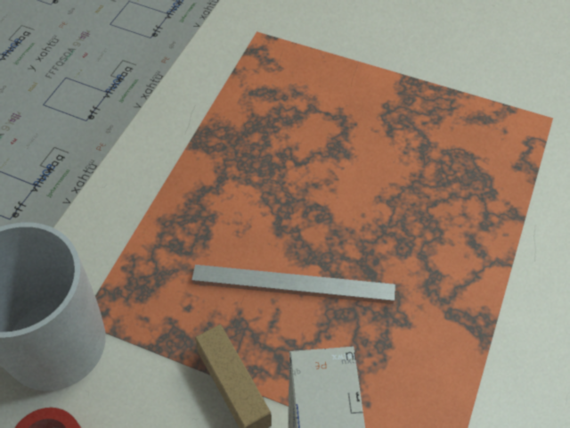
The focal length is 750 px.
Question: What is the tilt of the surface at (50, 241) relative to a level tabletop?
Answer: Roughly 90 degrees.

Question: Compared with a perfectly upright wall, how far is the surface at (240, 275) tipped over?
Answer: Roughly 90 degrees.

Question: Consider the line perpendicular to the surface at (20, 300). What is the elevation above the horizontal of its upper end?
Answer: Roughly 4 degrees.

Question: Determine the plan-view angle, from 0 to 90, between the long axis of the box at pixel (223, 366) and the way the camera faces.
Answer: Roughly 30 degrees.

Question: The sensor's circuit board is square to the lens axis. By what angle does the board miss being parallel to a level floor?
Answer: Roughly 33 degrees.

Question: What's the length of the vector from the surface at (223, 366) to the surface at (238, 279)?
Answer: Roughly 8.2 cm.

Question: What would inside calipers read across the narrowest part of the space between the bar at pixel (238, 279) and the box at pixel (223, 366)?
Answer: Roughly 4.3 cm.

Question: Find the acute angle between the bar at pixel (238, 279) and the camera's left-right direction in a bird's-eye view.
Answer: Roughly 6 degrees.

